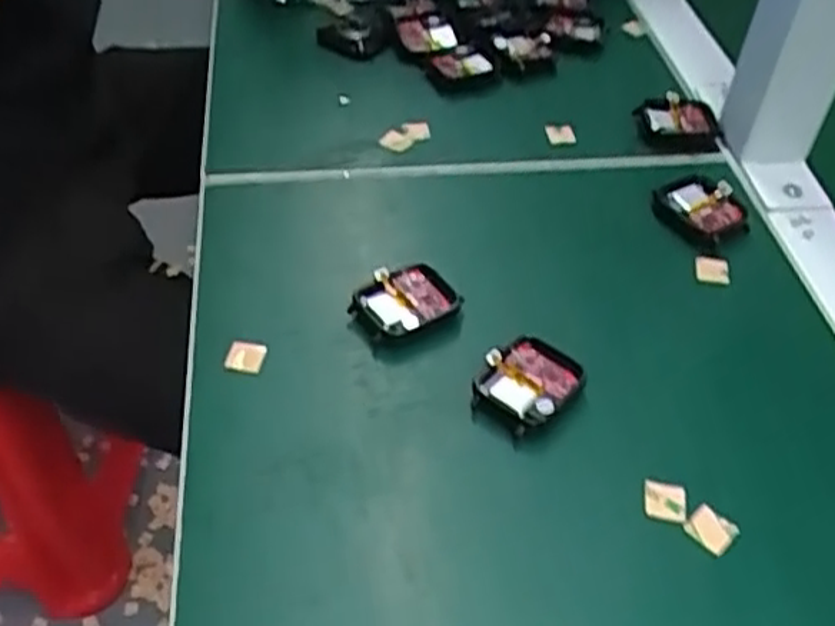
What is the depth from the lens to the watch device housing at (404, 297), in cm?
40.7
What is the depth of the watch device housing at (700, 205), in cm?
46.4
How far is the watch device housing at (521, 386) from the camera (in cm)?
37.7
